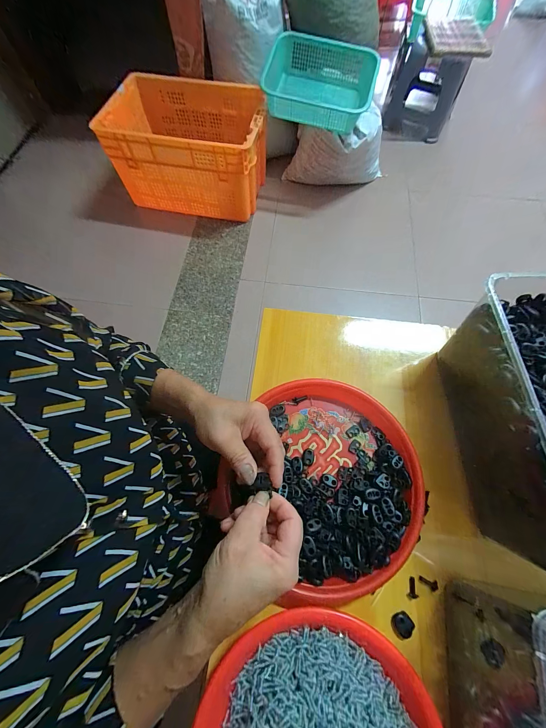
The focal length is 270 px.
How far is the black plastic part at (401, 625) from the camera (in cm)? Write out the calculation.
Endpoints: (394, 613), (410, 638)
True span: about 3.1 cm
Span in pixels = sqrt((410 - 394)^2 + (638 - 613)^2) = 30 px
Depth = focal length * true span / span in pixels = 270 * 3.1 / 30 = 27.9 cm
